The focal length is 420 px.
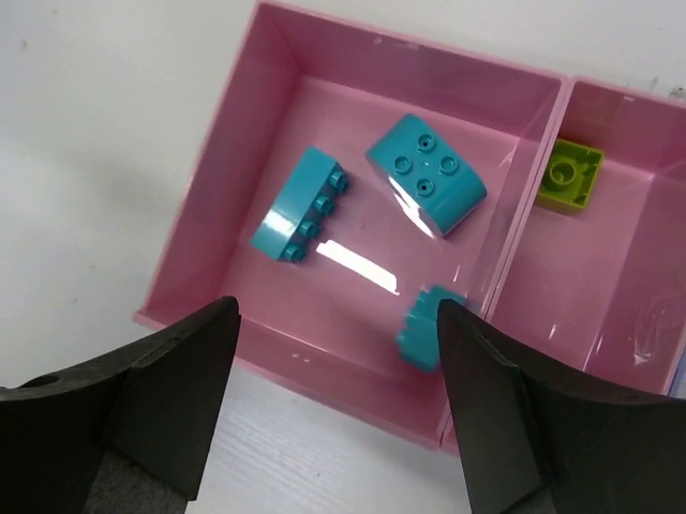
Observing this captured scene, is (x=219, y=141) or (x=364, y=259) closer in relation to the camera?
(x=219, y=141)

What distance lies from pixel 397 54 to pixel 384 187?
7.6 centimetres

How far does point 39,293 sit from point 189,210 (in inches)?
6.43

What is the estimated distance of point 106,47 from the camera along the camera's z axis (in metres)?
0.294

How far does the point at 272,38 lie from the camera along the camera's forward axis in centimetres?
22.0

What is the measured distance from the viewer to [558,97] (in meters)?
0.179

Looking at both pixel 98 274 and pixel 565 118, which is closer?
pixel 565 118

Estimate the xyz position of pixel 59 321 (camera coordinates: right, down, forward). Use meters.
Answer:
(-0.198, 0.046, 0.281)

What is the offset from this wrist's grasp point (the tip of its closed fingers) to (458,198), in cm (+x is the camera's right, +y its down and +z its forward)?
(5.9, -4.7, 6.3)

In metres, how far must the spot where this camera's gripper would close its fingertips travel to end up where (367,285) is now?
0.102

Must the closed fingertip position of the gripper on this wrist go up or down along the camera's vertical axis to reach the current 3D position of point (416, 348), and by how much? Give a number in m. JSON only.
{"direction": "down", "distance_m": 0.029}

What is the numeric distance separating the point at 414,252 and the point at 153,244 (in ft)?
0.556

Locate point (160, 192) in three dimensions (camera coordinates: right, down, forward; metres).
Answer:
(-0.128, -0.041, 0.278)

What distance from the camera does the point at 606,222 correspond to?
0.764 feet

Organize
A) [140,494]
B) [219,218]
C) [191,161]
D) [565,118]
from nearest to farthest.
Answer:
[140,494], [565,118], [219,218], [191,161]

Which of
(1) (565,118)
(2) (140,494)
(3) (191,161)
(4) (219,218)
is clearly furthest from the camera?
(3) (191,161)

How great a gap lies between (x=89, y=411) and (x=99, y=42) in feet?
1.046

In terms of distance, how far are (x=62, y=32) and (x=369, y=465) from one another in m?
0.362

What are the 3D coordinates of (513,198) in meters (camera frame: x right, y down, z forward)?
(0.074, -0.025, 0.193)

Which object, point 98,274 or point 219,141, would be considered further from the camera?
point 98,274

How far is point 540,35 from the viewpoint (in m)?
0.248

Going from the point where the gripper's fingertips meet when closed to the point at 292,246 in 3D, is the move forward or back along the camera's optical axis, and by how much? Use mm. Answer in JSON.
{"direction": "forward", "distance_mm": 81}

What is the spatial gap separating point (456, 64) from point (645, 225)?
5.30 inches

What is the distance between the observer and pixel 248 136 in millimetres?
233

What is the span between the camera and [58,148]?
29.3 centimetres

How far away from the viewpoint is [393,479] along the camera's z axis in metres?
0.240

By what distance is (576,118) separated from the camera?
0.674ft
